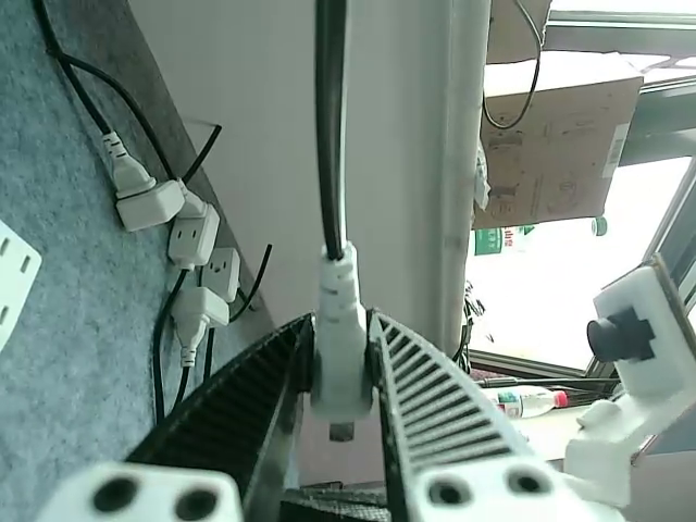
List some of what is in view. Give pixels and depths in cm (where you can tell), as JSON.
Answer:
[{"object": "bottle", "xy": [532, 404]}, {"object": "cardboard box", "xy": [560, 131], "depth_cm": 50.9}]

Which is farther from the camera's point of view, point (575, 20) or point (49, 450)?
point (575, 20)

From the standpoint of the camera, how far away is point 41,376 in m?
0.215

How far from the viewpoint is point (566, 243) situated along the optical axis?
68.9 centimetres

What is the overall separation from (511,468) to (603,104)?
50.8 centimetres

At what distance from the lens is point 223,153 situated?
0.472 meters

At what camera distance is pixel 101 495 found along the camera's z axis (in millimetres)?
70

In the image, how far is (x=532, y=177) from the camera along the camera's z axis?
0.549 m

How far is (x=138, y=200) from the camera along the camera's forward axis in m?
0.301

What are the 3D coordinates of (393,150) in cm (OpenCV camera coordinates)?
(4.3, -10.7, 47.0)

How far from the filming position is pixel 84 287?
258mm

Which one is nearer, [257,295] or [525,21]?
[525,21]

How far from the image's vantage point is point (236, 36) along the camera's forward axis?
0.391m

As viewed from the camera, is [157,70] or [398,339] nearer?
[398,339]

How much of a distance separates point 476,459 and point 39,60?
282 mm

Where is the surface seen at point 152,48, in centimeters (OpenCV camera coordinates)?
(-15.7, -17.2, 39.7)

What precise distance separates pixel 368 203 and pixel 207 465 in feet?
1.486

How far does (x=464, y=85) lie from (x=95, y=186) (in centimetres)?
28.8
